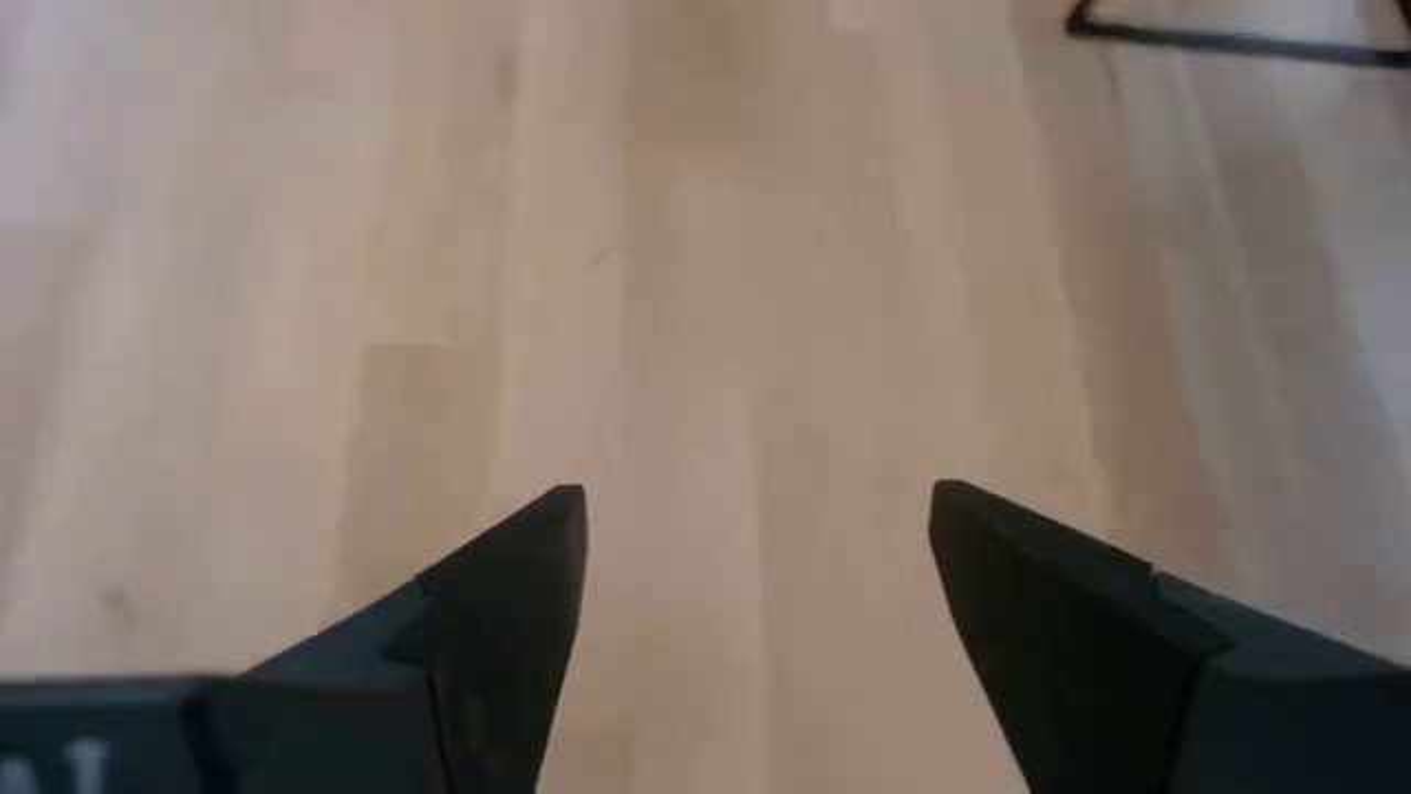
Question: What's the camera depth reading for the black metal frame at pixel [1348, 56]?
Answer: Approx. 14.5 inches

